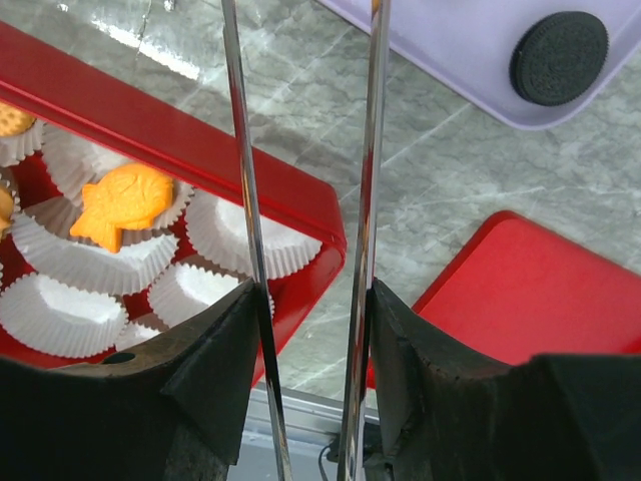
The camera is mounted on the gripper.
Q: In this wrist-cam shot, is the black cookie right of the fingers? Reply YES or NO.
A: YES
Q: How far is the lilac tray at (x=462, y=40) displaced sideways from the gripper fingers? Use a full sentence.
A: Measured left/right from the fingertips, the lilac tray sits 0.074 m right.
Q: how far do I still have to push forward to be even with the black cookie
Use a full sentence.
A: The approach depth from the fingertips to the black cookie is about 0.120 m.
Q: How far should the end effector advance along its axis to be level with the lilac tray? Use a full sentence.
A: To be level with the lilac tray, the gripper must still advance 0.129 m.
